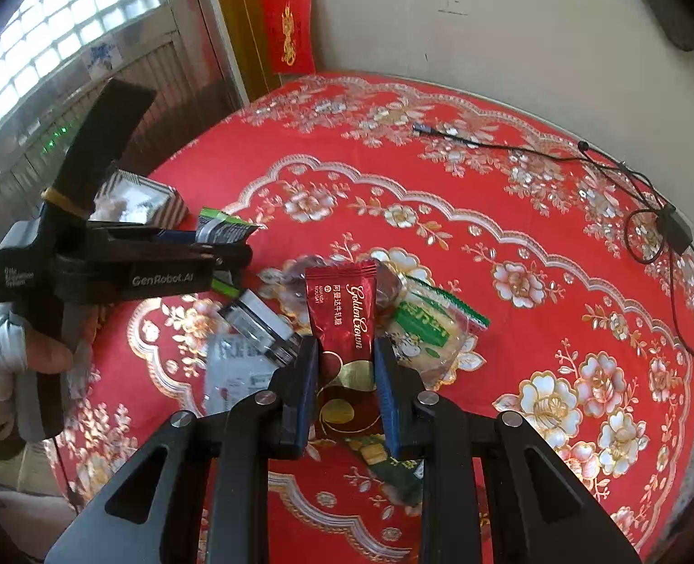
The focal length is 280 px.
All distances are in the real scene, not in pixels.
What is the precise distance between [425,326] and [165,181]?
0.393 meters

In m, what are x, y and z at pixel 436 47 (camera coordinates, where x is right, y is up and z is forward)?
(0.161, 0.419, 0.351)

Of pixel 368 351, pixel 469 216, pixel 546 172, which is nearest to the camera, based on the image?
pixel 368 351

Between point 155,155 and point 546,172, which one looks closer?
point 546,172

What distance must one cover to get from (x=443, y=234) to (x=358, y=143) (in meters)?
0.163

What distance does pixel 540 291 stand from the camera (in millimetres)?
188

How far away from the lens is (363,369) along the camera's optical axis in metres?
0.115

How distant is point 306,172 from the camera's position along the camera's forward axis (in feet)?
0.934

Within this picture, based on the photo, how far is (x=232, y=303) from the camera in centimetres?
16.7

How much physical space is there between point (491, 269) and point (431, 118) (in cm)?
25.3

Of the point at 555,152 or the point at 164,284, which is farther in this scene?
the point at 555,152

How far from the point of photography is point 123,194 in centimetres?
32.5

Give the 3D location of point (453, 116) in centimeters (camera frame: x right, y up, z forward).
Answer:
(15.5, 23.9, 33.3)

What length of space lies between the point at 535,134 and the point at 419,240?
304 millimetres

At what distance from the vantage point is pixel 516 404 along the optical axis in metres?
0.148

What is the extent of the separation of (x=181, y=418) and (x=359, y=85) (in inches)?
21.11

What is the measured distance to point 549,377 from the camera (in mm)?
153

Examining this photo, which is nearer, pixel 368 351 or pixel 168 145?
pixel 368 351

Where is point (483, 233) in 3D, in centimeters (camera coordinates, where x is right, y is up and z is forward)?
(11.9, 4.2, 22.1)

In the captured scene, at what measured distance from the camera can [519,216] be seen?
22.8cm

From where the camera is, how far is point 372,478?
139 millimetres

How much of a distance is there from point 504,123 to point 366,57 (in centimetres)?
32.0

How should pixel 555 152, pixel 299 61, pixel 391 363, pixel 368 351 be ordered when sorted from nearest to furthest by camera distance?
1. pixel 391 363
2. pixel 368 351
3. pixel 555 152
4. pixel 299 61
